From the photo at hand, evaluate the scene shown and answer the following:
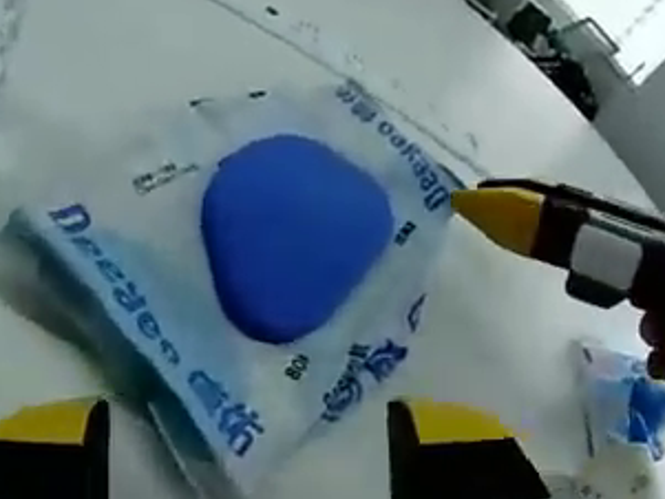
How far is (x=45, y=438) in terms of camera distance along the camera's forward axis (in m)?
0.081

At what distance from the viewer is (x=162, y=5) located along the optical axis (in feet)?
0.735

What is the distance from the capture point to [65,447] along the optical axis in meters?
0.080

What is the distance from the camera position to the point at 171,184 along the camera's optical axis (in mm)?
167

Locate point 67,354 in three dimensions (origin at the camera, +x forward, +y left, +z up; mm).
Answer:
(125, 79, -35)

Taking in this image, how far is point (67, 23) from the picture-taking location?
18.1cm

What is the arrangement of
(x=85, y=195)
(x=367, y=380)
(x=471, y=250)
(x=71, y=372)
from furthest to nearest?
(x=471, y=250)
(x=367, y=380)
(x=85, y=195)
(x=71, y=372)

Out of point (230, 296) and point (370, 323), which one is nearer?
point (230, 296)

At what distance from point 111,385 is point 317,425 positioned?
72 mm

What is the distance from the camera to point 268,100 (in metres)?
0.228

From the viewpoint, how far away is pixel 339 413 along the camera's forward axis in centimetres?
16.8

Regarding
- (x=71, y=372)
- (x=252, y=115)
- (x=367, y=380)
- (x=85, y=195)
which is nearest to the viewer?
(x=71, y=372)

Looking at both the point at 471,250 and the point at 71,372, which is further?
the point at 471,250

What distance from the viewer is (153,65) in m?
0.199

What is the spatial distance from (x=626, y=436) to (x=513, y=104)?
1.047 ft

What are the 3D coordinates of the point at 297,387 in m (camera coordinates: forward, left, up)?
(0.157, 0.011, -0.048)

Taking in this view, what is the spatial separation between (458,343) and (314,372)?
0.086 m

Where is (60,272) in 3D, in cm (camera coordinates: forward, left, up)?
(12.8, 8.3, -0.9)

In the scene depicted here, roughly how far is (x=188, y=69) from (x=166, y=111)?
3.5 centimetres

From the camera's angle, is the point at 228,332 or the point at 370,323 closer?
the point at 228,332

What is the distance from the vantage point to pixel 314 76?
263 millimetres

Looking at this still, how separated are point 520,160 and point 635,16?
333.2cm

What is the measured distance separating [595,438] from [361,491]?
0.592 feet
